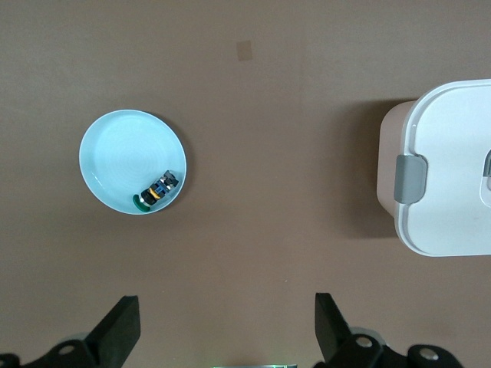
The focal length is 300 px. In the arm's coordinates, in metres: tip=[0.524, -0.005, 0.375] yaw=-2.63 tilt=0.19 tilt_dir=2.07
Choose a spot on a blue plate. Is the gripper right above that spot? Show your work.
Blue plate: at (128, 147)
Spot straight below the gripper: (242, 164)
Offset right in the picture: about -0.199 m
Offset up in the picture: about 0.036 m
Picture right, in the arm's axes = (cos(yaw), sin(yaw)) = (cos(-2.63), sin(-2.63)) = (-0.872, -0.490)
Picture up, in the arm's axes = (-sin(yaw), cos(yaw)) = (0.490, -0.872)
Move = offset right * picture right + offset up * picture up = -0.199 * (-0.872, -0.490) + 0.036 * (0.490, -0.872) = (0.191, 0.066) m
New position = tip + move = (0.524, -0.005) + (0.191, 0.066) = (0.715, 0.061) m
Length of the move = sqrt(0.191^2 + 0.066^2) = 0.202 m
Lined up (within 0.02 m)? 0.202 >= 0.02, so no
